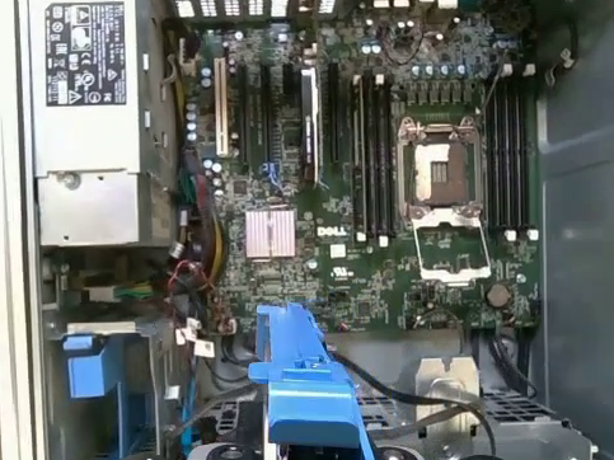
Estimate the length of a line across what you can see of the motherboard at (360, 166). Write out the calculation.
Physical size ≈ 29.2 cm
Edges: (355, 12), (366, 329)
Size in the image = √((366 - 355)² + (329 - 12)²) = 317 px
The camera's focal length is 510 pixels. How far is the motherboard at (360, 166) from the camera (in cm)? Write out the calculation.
Depth = focal length · physical size / size in the image = 510 · 29.2 / 317 = 47.0 cm
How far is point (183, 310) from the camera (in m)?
0.420
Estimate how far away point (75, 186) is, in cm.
31.5
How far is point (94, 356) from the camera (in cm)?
32.5
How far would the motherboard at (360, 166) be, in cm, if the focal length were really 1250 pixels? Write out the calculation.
Depth = focal length · physical size / size in the image = 1250 · 29.2 / 317 = 115.1 cm
